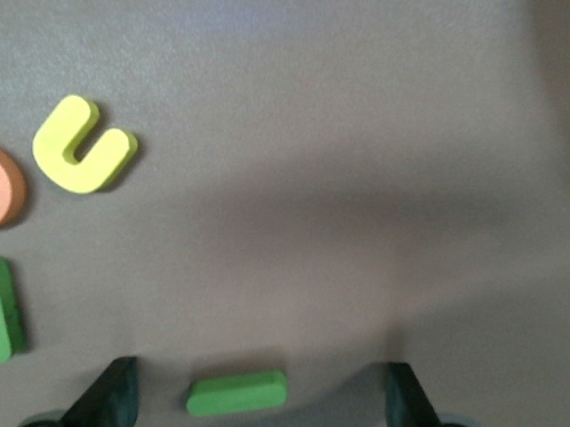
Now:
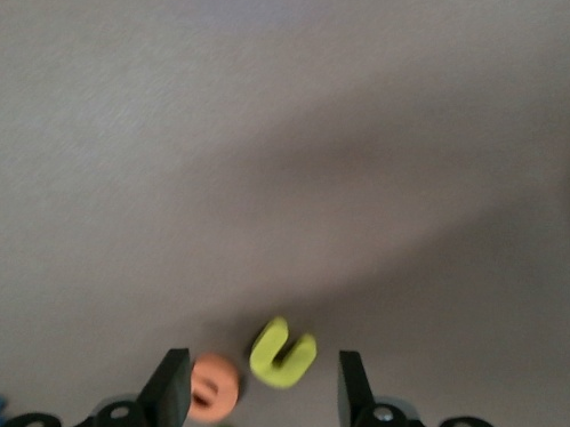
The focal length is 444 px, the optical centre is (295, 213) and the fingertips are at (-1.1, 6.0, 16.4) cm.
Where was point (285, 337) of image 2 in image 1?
[88, 114]
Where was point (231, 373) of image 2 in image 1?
[5, 167]
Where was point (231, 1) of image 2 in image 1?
out of view
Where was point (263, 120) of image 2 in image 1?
out of view
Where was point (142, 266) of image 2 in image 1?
out of view
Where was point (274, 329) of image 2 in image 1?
[71, 100]
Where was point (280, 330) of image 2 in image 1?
[80, 103]
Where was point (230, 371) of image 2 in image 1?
[4, 164]
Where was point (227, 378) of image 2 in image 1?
out of view
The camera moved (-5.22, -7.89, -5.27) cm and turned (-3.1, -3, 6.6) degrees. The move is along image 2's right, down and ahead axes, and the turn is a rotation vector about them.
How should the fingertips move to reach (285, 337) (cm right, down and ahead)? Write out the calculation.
Match in image 1: (88, 114)
Lens distortion: small
Corrected for the turn = (88, 114) rotated by (3.1, 3, -6.6) degrees = (102, 114)
Shift in y = 114 - 337 = -223 px
Pixels from centre = 114 - 213 = -99 px
Depth = (focal length * move down - pixels from centre * move ahead) / shift = (444 * (-7.89) - (-99) * (-5.27)) / (-223) = (-3503.16 - 521.73) / (-223) = -4024.89 / (-223) = 18.0 cm
Right of the camera = (x - centre x) * depth / focal length = (285 - 295) * 18.0 / 444 = -0.4 cm
Down from the camera = (y - centre y) * depth / focal length = (337 - 213) * 18.0 / 444 = 5.0 cm
Offset = (right, down, depth) - fingertips = (-0.4, 5.0, 18.0) - (-1.1, 6.0, 16.4) = (0.7, -1.0, 1.6) cm
Between the fingers? no
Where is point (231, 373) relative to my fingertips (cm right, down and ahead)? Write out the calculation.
Match in image 1: (5, 167)
Lens distortion: small
Corrected for the turn = (5, 167) rotated by (3.1, 3, -6.6) degrees = (31, 176)
Shift in x = 31 - 231 = -200 px
Pixels from centre = 31 - 295 = -264 px
Depth = (focal length * move right - pixels from centre * move ahead) / shift = (444 * (-5.22) - (-264) * (-5.27)) / (-200) = (-2317.68 - 1391.28) / (-200) = -3708.96 / (-200) = 18.5 cm
Right of the camera = (x - centre x) * depth / focal length = (231 - 295) * 18.5 / 444 = -2.7 cm
Down from the camera = (y - centre y) * depth / focal length = (373 - 213) * 18.5 / 444 = 6.7 cm
Offset = (right, down, depth) - fingertips = (-2.7, 6.7, 18.5) - (-1.1, 6.0, 16.4) = (-1.6, 0.7, 2.1) cm
Between the fingers? no
